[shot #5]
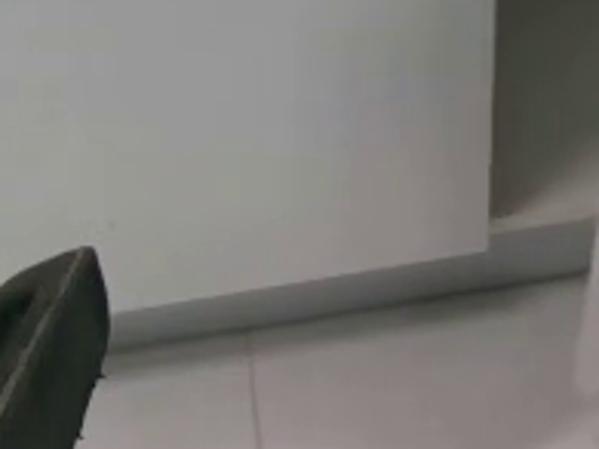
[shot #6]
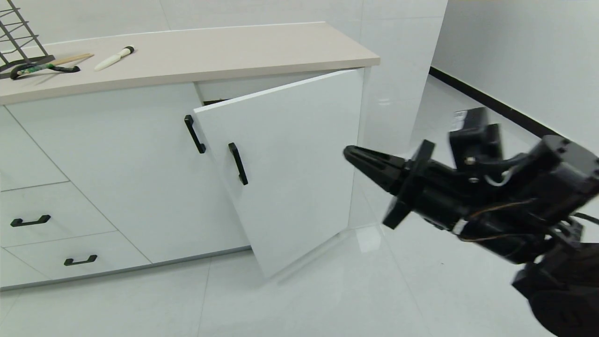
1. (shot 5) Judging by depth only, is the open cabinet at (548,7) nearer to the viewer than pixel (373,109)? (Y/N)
N.
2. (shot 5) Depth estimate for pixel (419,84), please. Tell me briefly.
71.1 centimeters.
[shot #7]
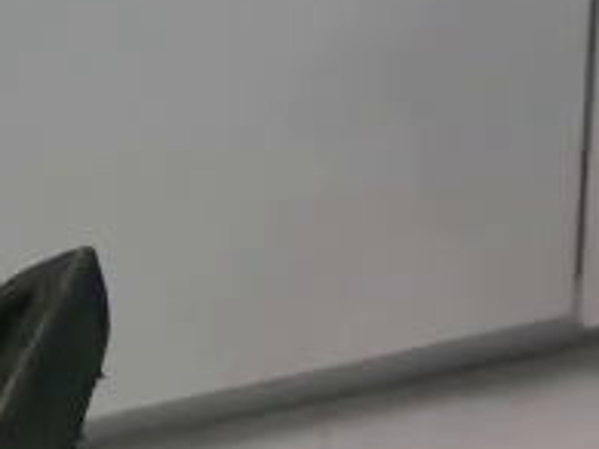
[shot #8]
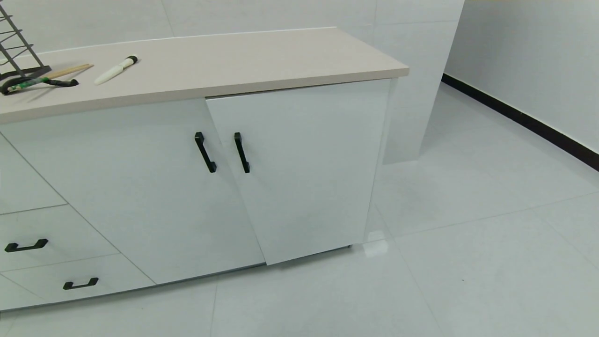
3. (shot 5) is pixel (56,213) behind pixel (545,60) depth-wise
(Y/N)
N.
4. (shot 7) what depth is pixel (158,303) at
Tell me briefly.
Looks like 71.0 centimeters.
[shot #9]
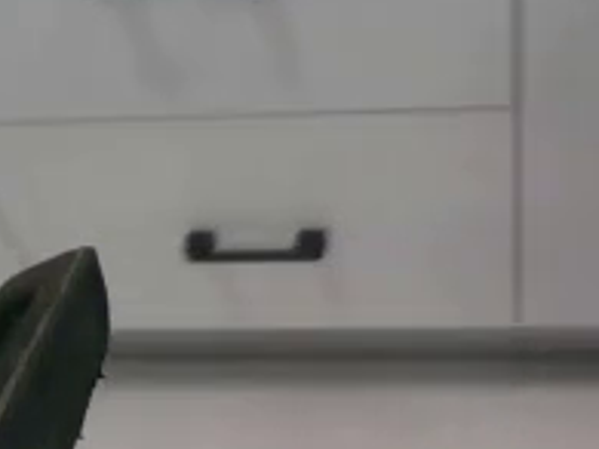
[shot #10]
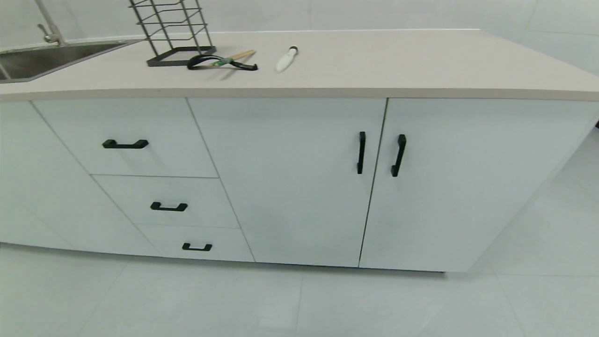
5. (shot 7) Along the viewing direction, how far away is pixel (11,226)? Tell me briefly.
Somewhere near 64.5 centimeters.
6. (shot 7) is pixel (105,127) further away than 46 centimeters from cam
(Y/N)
Y.
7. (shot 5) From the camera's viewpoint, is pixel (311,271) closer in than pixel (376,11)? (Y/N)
N.
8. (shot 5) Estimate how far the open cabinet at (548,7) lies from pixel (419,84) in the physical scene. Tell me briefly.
Around 37.8 centimeters, point to point.
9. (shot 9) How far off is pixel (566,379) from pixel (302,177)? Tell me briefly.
Looks like 33.9 centimeters.
